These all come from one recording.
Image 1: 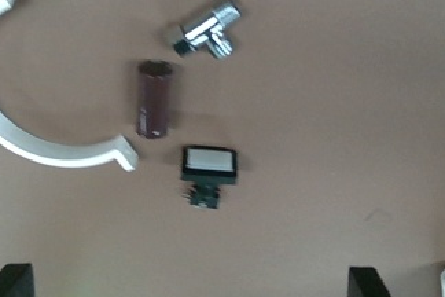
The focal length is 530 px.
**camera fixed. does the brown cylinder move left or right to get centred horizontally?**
right

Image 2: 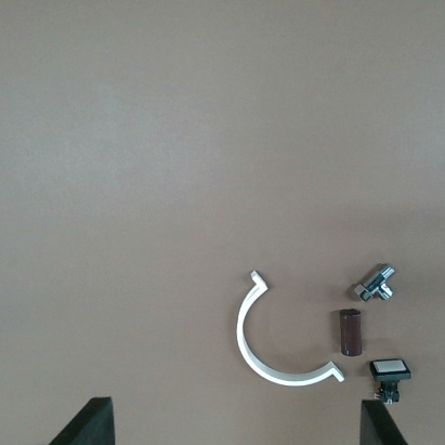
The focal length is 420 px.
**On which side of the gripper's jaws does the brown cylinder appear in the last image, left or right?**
right

